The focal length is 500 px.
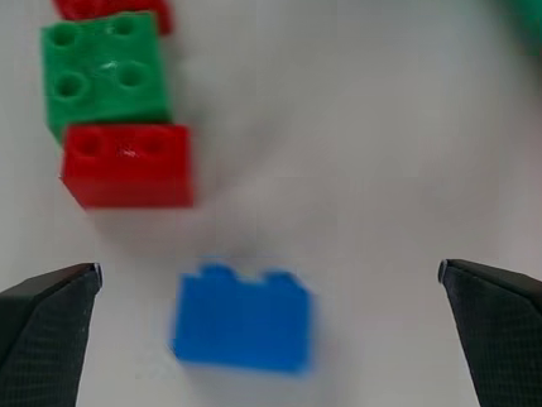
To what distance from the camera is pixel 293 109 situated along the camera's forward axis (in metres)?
0.16

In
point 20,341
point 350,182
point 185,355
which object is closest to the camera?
point 20,341

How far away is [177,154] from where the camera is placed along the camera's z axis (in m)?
0.13

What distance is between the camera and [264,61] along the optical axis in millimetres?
170

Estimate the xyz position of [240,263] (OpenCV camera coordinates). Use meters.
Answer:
(-0.009, 0.017, 0.141)

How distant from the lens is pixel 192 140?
0.16 meters

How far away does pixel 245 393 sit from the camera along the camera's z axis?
126 mm

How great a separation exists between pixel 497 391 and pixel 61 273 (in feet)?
0.26

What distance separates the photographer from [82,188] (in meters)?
0.13

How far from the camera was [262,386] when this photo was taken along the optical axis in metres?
0.13

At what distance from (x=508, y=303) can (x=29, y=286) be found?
7.7 cm

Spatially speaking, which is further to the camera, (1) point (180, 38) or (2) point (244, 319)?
(1) point (180, 38)

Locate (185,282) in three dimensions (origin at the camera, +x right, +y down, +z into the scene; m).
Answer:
(-0.022, 0.020, 0.126)

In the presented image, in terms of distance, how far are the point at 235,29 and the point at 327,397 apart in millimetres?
122

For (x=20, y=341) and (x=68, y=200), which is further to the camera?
(x=68, y=200)

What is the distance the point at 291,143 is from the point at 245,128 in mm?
15

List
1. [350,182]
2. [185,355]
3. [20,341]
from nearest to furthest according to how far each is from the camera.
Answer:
[20,341], [185,355], [350,182]

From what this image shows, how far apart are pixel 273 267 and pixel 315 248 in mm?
13

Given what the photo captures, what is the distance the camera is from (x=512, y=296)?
79 mm

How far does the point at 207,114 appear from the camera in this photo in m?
0.16

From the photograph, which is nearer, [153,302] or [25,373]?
[25,373]

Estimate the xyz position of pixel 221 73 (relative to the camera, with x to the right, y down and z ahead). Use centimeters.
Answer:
(-1.6, -4.3, 16.7)

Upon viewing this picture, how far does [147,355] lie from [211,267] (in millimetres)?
29
